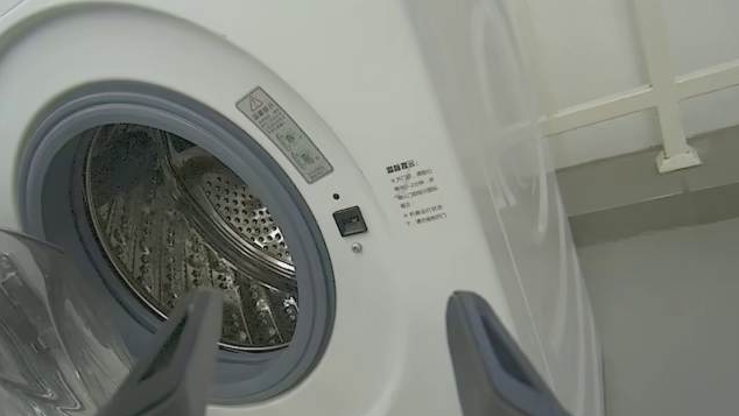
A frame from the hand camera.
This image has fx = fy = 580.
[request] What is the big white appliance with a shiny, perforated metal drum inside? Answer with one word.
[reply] Washer
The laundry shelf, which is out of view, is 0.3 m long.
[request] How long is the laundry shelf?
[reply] The laundry shelf is 0.3 m long.
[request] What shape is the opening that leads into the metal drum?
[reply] The opening is round.
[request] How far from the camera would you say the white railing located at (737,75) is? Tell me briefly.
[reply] About 1.085m.
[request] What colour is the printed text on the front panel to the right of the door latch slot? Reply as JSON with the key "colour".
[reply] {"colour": "black"}
